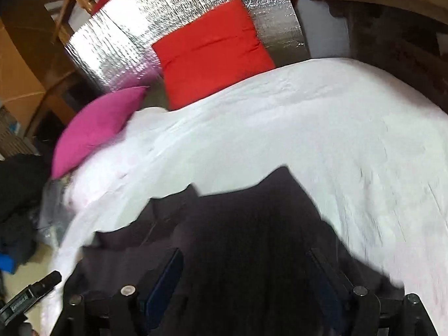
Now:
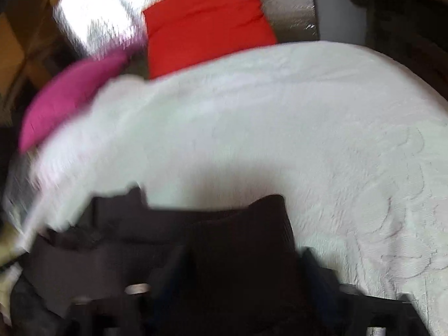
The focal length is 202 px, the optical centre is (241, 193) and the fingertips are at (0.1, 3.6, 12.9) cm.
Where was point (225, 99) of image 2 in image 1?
[243, 120]
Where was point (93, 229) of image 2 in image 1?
[155, 221]
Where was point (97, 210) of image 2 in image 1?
[157, 207]
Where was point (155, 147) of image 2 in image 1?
[193, 160]
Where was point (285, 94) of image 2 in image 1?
[290, 113]
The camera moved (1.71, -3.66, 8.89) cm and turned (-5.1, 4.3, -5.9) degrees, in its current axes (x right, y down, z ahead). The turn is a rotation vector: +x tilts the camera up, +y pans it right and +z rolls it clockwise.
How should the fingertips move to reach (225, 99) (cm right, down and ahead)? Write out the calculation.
Match in image 1: (243, 120)
Lens distortion: too large to triangulate
Estimated depth ≈ 25.3 cm
Right of the camera ≈ -2.1 cm
Down from the camera ≈ -12.8 cm
Offset = (right, down, depth) - fingertips = (-2.1, -12.8, 25.3) - (0.1, 3.6, 12.9) = (-2.2, -16.4, 12.4) cm
If I closed now, would that point be between the fingertips? no
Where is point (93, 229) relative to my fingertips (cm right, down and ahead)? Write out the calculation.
Match in image 1: (155, 221)
Lens distortion: too large to triangulate
Estimated depth ≈ 16.6 cm
Right of the camera ≈ -15.4 cm
Down from the camera ≈ 3.7 cm
Offset = (right, down, depth) - fingertips = (-15.4, 3.7, 16.6) - (0.1, 3.6, 12.9) = (-15.5, 0.1, 3.7) cm
If I closed now, would that point be between the fingertips? no
